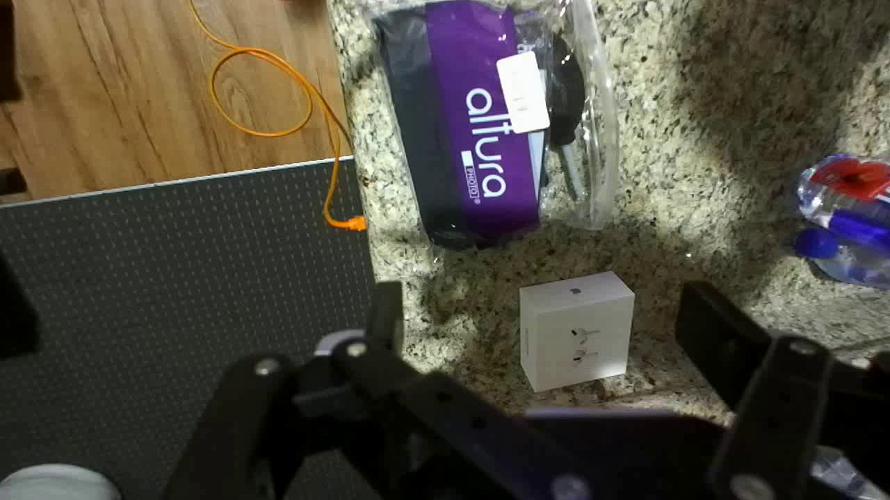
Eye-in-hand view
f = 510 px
I'd like the distance from the camera to the white box. I need it in inches.
Answer: Maybe 18.7in.
the white box how wide
I need it in inches.
Answer: That'd be about 4.3in.
Need depth of the plastic bag at (496, 67) from the camera. I need it in inches.
Answer: 13.2in or so.
